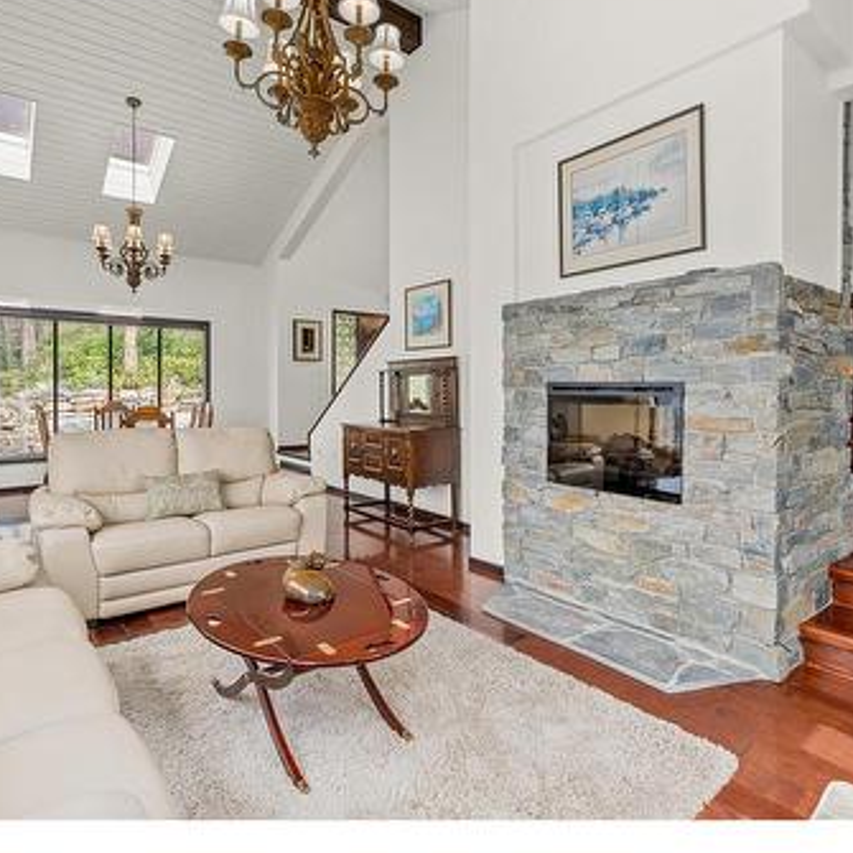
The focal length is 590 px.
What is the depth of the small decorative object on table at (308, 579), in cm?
208.2
